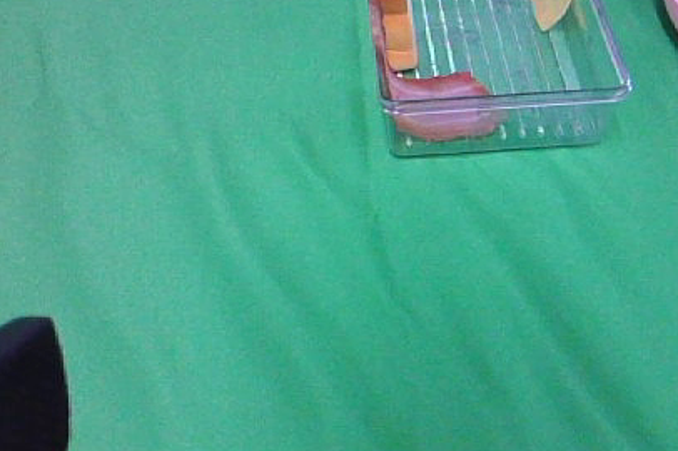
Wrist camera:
**Question:** Exercise: find the lateral displacement from the fingertips to the green cloth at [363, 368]. (Unit: millimetres)
**Answer:** 12 mm left.

**Question:** would 90 mm of forward travel leave the gripper short of the green cloth
[1] Yes [2] No
**Answer:** 1

